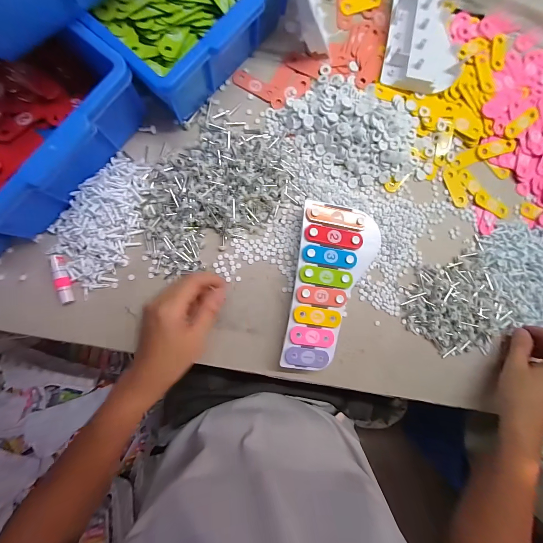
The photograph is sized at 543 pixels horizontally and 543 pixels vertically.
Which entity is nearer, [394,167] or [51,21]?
[51,21]

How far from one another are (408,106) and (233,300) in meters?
0.391

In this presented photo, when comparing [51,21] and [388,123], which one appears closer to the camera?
[51,21]

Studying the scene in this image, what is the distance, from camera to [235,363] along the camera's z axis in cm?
37.5

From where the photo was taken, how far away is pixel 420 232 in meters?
0.414

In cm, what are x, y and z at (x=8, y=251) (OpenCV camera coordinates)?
(-35.4, -2.7, 35.6)

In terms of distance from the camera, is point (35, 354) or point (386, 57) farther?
point (35, 354)

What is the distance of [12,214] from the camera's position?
0.295 metres

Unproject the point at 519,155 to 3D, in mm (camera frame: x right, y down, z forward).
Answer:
(394, -184, 420)

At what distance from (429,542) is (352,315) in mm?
1166

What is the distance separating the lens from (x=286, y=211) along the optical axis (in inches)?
15.67

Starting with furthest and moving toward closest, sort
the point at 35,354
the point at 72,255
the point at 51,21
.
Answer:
the point at 35,354 → the point at 72,255 → the point at 51,21

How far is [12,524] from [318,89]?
0.656 meters

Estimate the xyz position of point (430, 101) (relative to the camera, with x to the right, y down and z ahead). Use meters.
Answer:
(0.242, -0.259, 0.404)

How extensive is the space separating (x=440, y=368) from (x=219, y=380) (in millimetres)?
353

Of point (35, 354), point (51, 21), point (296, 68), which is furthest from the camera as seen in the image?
point (35, 354)

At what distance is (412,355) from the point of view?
407mm

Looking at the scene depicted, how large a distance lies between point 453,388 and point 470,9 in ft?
1.985

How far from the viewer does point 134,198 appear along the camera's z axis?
0.364 meters

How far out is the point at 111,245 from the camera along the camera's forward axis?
35.6 cm

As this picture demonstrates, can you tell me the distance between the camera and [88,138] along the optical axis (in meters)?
0.296

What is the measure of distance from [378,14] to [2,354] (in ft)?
3.543

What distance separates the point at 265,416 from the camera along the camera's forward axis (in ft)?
1.256
